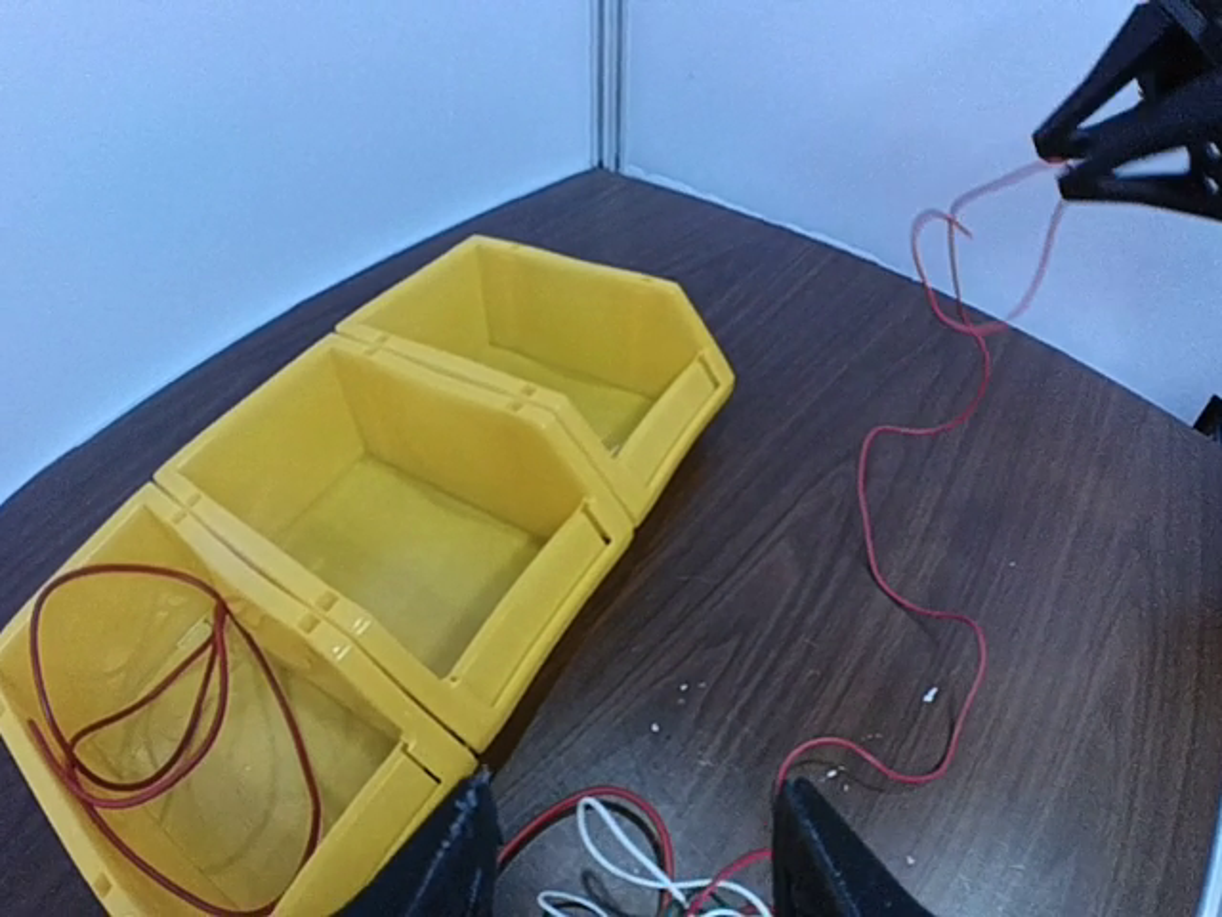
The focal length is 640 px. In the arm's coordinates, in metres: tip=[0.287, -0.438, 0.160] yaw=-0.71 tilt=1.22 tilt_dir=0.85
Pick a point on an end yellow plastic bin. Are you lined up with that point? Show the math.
End yellow plastic bin: pixel (600, 344)
Where the gripper would land if lowered vertically: (620, 915)
Gap right in the picture ≈ -0.015 m
Gap up in the picture ≈ 0.294 m
Picture right, in the arm's axes = (cos(yaw), sin(yaw)) = (cos(-0.71), sin(-0.71)) = (0.758, -0.652)
Picture up, in the arm's axes = (-sin(yaw), cos(yaw)) = (0.652, 0.758)
Move = gap right · picture right + gap up · picture up = -0.015 · (0.758, -0.652) + 0.294 · (0.652, 0.758) = (0.180, 0.233) m
Goal = tip + move = (0.287, -0.438) + (0.180, 0.233) = (0.467, -0.205) m
Distance to move = √(0.180² + 0.233²) = 0.294 m
Lined up (within 0.02 m)? 0.294 ≥ 0.02, so no
